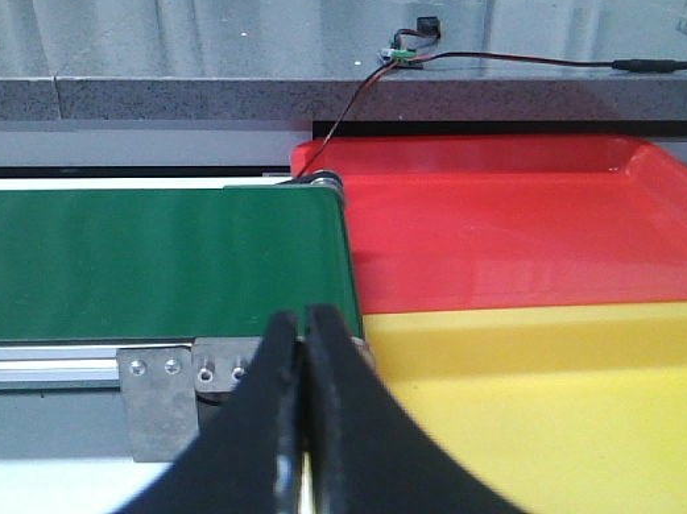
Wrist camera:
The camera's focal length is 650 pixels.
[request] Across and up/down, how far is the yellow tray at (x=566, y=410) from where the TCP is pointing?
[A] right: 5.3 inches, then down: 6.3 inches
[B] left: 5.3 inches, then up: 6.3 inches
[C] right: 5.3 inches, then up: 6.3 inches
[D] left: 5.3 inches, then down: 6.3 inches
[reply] A
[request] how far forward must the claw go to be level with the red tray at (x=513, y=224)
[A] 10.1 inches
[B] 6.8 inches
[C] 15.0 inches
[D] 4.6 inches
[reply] C
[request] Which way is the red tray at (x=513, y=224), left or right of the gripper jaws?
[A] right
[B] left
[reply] A
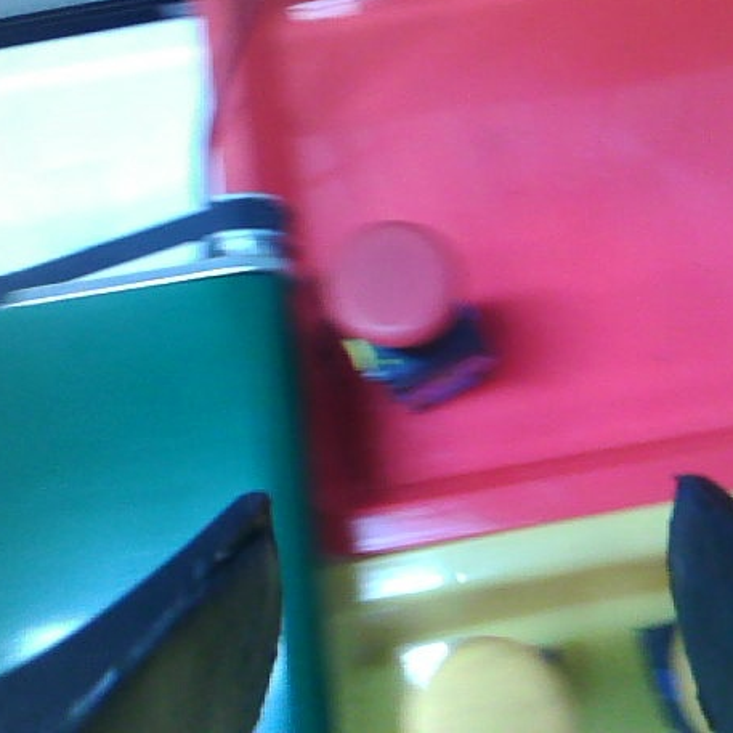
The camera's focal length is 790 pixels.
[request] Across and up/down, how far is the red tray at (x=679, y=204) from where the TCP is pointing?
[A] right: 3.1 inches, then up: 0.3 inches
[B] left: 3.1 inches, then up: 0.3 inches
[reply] A
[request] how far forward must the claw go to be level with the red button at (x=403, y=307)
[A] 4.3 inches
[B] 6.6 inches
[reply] A
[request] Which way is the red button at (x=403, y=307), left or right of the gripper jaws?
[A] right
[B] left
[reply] B
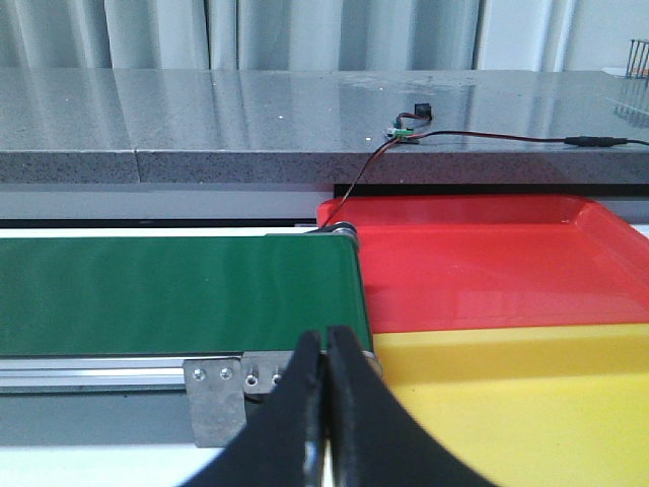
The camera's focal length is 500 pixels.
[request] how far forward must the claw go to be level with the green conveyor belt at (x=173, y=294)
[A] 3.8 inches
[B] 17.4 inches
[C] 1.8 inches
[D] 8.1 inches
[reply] D
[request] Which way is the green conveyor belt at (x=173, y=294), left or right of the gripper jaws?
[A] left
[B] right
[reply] A
